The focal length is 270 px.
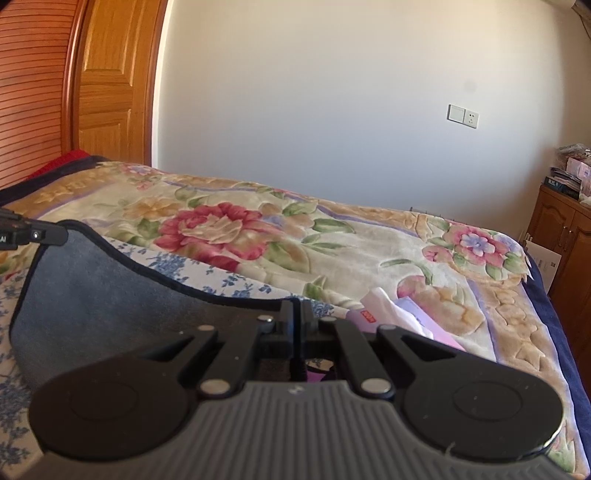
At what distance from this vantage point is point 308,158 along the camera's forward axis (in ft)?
4.775

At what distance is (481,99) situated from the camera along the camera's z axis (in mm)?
1026

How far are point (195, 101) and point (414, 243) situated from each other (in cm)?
157.6

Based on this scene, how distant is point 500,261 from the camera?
0.542 m

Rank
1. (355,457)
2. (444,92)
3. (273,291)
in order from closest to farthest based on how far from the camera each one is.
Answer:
1. (355,457)
2. (273,291)
3. (444,92)

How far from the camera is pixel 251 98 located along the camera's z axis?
1.401 meters

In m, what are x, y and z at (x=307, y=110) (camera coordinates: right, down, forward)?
(0.060, -0.700, 1.347)

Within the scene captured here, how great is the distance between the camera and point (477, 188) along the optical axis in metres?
1.216

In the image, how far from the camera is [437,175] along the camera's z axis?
1271 mm

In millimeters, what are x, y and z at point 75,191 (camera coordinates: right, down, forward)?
(-624, -142, 575)

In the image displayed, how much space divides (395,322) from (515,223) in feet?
5.064

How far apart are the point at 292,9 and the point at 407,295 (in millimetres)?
1552

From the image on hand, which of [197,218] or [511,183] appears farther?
[511,183]

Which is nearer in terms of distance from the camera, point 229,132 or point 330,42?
point 330,42

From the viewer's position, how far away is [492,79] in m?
0.954

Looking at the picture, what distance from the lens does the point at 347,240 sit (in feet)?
1.904

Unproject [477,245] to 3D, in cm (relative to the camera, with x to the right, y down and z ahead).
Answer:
(46.4, 0.8, 59.4)

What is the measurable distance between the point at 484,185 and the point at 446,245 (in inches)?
36.82

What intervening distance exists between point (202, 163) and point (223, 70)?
2.029ft

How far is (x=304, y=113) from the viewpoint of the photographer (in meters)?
1.360

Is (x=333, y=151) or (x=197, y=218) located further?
(x=333, y=151)

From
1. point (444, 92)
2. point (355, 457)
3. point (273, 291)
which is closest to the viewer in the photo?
point (355, 457)

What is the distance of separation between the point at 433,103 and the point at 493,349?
1256 millimetres
